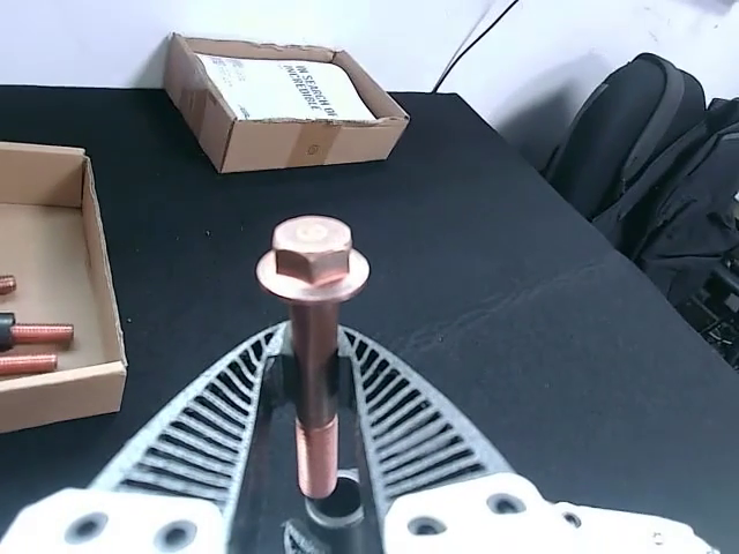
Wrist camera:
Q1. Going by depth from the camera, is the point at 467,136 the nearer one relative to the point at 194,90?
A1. no

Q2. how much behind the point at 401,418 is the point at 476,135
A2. My estimate is 49.9 centimeters.

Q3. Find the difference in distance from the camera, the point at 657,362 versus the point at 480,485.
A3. About 39.0 centimeters.

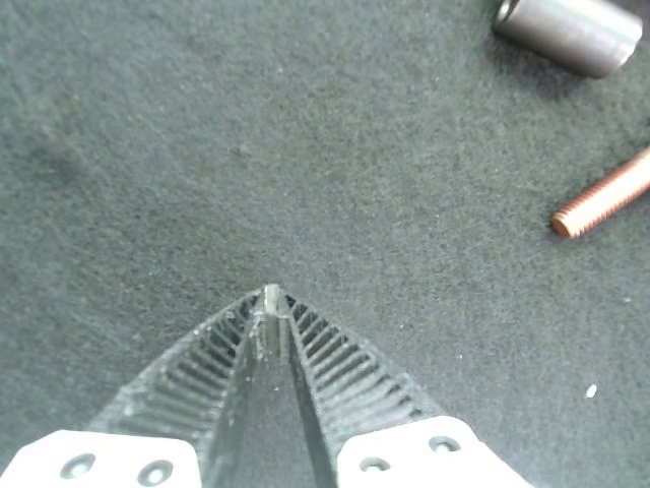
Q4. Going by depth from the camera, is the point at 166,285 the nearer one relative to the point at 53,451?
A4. no

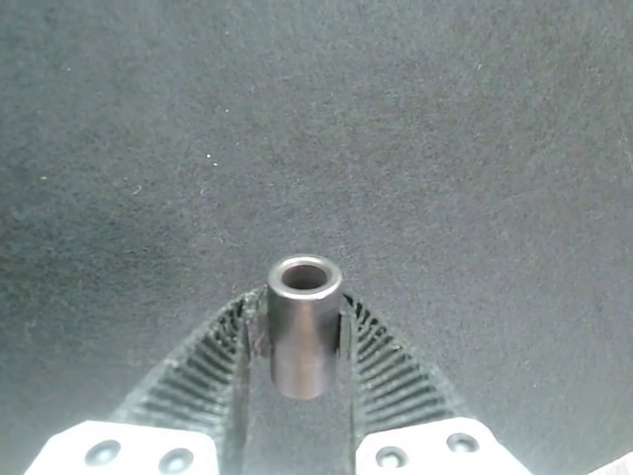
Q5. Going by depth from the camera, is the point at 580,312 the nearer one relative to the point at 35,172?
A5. no

